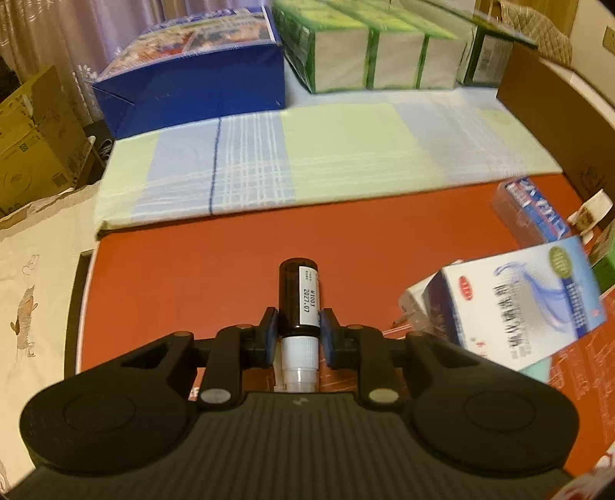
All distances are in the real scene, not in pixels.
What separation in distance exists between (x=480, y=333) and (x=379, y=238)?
0.12 meters

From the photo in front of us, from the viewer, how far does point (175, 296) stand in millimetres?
197

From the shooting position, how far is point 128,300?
19.4 cm

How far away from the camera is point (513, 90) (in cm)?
32.0

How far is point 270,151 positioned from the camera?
0.28 metres

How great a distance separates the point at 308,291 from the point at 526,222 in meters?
0.21

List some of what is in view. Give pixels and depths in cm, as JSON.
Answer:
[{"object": "red board", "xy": [192, 277], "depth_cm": 20.6}, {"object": "blue-and-white medicine box", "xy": [526, 304], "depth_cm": 11.4}, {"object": "small dark bottle", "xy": [299, 294], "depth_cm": 16.0}, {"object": "blue box", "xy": [192, 69], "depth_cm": 25.2}, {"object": "checked cloth", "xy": [307, 154], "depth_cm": 27.4}]

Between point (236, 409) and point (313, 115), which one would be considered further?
point (313, 115)

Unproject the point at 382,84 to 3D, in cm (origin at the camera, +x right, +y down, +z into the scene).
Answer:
(11.3, -22.3, 34.5)

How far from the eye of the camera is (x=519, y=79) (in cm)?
29.7

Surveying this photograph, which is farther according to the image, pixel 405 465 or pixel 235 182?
pixel 235 182

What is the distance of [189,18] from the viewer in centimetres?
35.0

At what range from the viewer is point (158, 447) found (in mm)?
41

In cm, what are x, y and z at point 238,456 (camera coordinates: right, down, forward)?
(-1.2, 4.0, 4.2)

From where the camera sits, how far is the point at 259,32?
0.873 ft

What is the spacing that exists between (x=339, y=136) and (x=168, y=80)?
0.20 metres

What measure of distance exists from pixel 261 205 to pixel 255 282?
69mm

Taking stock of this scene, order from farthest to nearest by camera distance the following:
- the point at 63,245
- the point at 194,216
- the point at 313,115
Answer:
1. the point at 63,245
2. the point at 313,115
3. the point at 194,216
